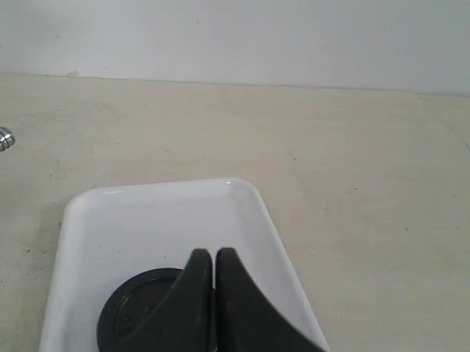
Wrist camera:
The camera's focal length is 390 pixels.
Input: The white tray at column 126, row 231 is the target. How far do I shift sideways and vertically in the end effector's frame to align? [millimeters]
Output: left by 83, down by 110
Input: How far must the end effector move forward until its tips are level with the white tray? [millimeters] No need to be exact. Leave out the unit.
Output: 222
